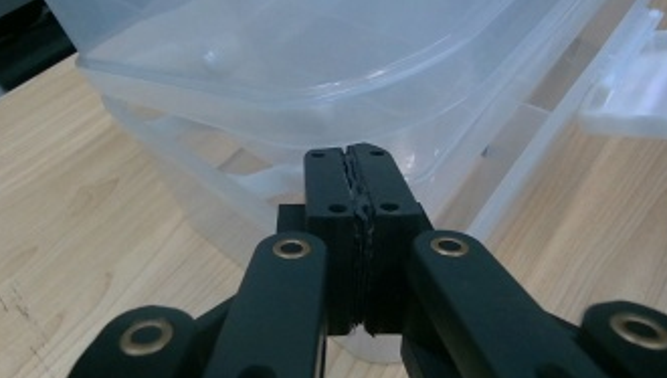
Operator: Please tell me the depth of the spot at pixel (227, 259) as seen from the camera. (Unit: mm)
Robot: 259 millimetres
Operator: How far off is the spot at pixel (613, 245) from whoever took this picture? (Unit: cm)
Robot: 24.7 centimetres
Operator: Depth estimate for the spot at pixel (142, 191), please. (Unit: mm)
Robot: 298 millimetres
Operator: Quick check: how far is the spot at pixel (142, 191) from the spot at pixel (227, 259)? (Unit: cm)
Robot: 8.9 centimetres
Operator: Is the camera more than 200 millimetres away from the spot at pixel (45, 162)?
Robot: yes
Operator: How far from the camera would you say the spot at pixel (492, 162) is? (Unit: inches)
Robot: 11.2 inches
